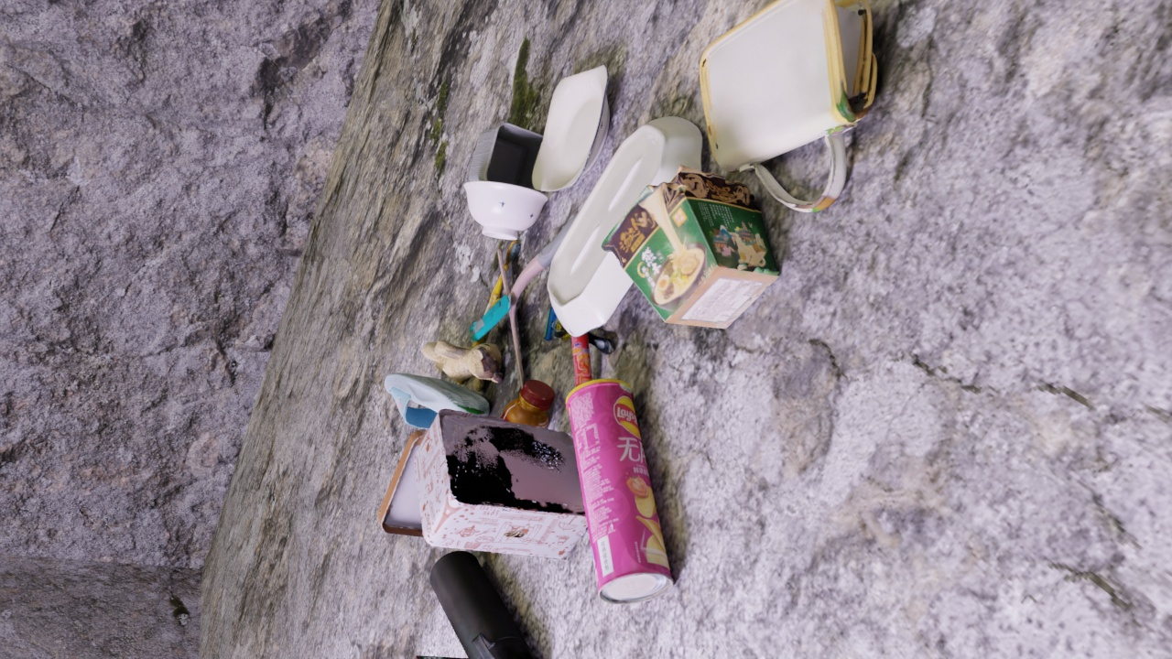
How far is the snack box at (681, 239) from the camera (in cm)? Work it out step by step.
Edges: (648, 187), (748, 308)
Real span across the view: about 14.0 cm
Span in pixels = sqrt((748 - 648)^2 + (308 - 187)^2) = 157 px
Focal length: about 840 px
Depth = focal length * real span / span in pixels = 840 * 14.0 / 157 = 74.9 cm
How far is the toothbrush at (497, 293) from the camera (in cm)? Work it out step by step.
Edges: (515, 241), (478, 343)
Real span across the view: about 16.3 cm
Span in pixels = sqrt((515 - 478)^2 + (343 - 241)^2) = 109 px
Depth = focal length * real span / span in pixels = 840 * 16.3 / 109 = 125.6 cm
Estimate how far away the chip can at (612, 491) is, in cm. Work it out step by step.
Edges: (598, 379), (638, 600)
Real span across the view: about 21.9 cm
Span in pixels = sqrt((638 - 598)^2 + (600 - 379)^2) = 225 px
Depth = focal length * real span / span in pixels = 840 * 21.9 / 225 = 81.8 cm
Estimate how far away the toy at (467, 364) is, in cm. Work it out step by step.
Edges: (423, 354), (502, 359)
Real span across the view: about 11.6 cm
Span in pixels = sqrt((502 - 423)^2 + (359 - 354)^2) = 79 px
Depth = focal length * real span / span in pixels = 840 * 11.6 / 79 = 123.3 cm
